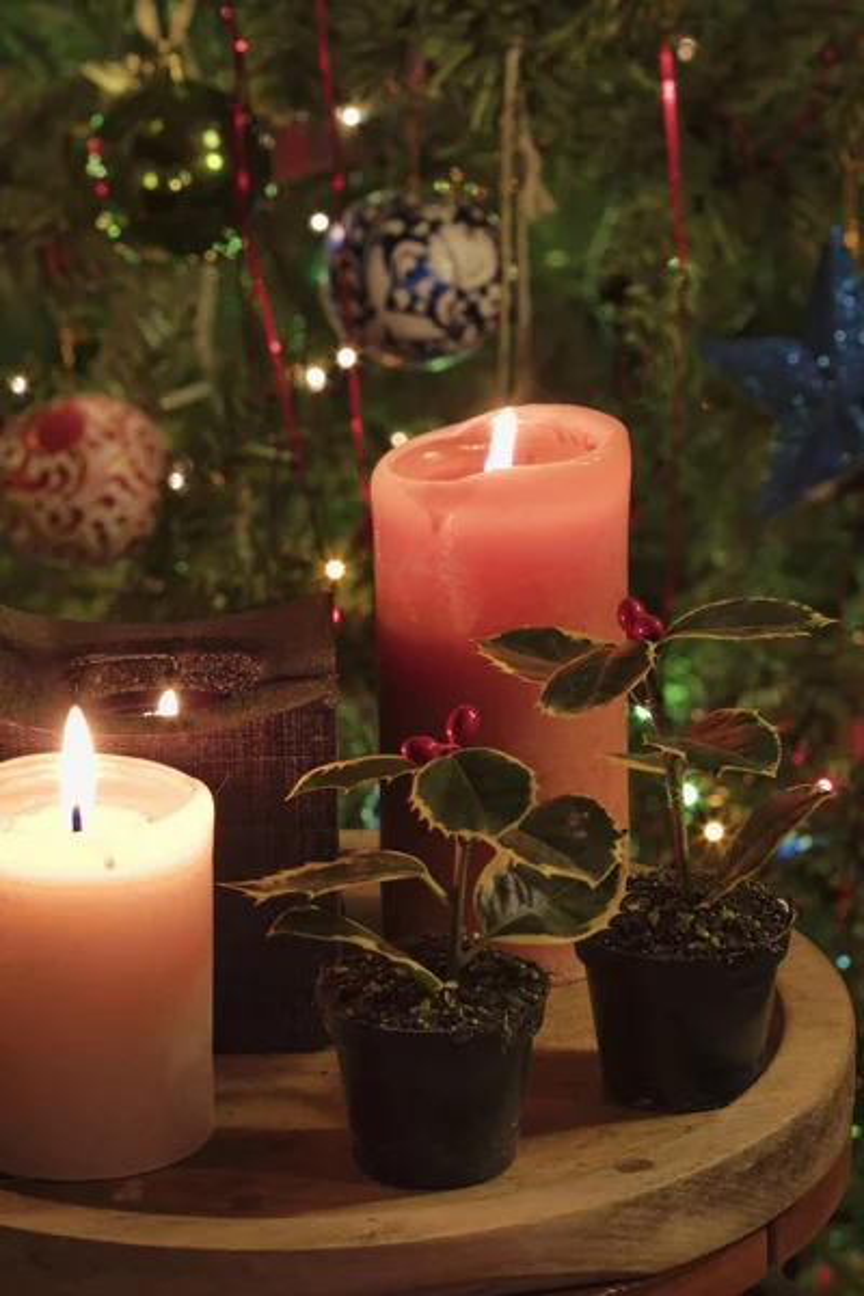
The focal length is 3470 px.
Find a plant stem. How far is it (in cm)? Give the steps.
Position in the image: (672, 791)
Edges: (653, 668), (690, 903)
Size in the image = sqrt((690 - 653)^2 + (903 - 668)^2) = 238 px
Physical size: about 6.3 cm
Depth = focal length * physical size / size in the image = 3470 * 6.3 / 238 = 91.9 cm
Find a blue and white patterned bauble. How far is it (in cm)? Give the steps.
Position in the image: (413, 279)
Edges: (325, 247), (500, 309)
Size in the image = sqrt((500 - 325)^2 + (309 - 247)^2) = 186 px
Physical size: about 7.1 cm
Depth = focal length * physical size / size in the image = 3470 * 7.1 / 186 = 132.5 cm
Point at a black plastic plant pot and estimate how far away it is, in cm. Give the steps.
Position in the image: (430, 1102)
Edges: (340, 1068), (517, 1130)
Size in the image = sqrt((517 - 340)^2 + (1130 - 1068)^2) = 188 px
Physical size: about 4.7 cm
Depth = focal length * physical size / size in the image = 3470 * 4.7 / 188 = 86.8 cm
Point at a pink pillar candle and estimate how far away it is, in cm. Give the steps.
Position in the image: (493, 588)
Edges: (433, 921), (528, 407)
Size in the image = sqrt((528 - 433)^2 + (921 - 407)^2) = 523 px
Physical size: about 14.7 cm
Depth = focal length * physical size / size in the image = 3470 * 14.7 / 523 = 97.5 cm
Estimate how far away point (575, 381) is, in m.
1.56
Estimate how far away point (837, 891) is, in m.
1.42
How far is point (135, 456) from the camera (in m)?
1.35
